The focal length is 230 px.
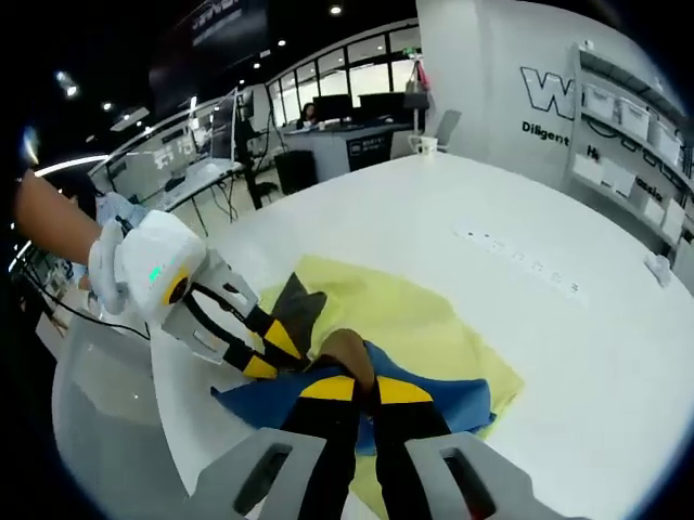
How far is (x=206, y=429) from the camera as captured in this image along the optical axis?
0.167m

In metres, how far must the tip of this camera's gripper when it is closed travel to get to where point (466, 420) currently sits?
0.089

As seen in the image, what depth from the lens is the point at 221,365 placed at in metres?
0.234

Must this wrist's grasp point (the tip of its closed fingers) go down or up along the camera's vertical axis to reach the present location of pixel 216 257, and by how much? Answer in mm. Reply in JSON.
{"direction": "up", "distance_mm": 67}

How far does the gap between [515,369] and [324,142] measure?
239.7 cm

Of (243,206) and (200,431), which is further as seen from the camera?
(243,206)

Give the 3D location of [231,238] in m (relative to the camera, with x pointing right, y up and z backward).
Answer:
(-0.304, 0.076, -0.477)

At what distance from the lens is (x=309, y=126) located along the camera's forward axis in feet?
7.449

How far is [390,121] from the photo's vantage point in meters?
2.140

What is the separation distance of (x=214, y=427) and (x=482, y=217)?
1.929 ft

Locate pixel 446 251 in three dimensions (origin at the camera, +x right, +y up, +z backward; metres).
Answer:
(0.143, 0.032, -0.364)

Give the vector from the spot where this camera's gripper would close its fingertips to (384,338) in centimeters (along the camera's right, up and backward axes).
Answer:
(1.5, -2.0, -12.1)

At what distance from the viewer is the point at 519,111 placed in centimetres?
144.3

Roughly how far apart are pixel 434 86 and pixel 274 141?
373.9 cm

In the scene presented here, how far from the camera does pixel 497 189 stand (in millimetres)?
571

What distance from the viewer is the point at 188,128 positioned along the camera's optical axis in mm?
3568

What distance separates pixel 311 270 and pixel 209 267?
19.3 centimetres

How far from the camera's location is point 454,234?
0.400 meters

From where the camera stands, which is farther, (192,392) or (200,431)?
(192,392)

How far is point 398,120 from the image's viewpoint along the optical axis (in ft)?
7.157

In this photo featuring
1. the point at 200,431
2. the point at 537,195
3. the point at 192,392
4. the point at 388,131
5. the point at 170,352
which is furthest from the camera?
the point at 388,131

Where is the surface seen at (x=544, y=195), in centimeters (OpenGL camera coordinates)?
(61.3, 25.1, -54.9)

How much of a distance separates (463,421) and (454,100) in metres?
2.637

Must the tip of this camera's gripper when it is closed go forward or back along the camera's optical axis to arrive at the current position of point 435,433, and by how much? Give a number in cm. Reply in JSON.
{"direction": "back", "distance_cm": 7.1}

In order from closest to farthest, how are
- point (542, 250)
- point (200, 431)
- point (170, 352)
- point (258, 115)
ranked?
point (200, 431) < point (170, 352) < point (542, 250) < point (258, 115)

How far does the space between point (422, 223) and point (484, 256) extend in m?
0.143
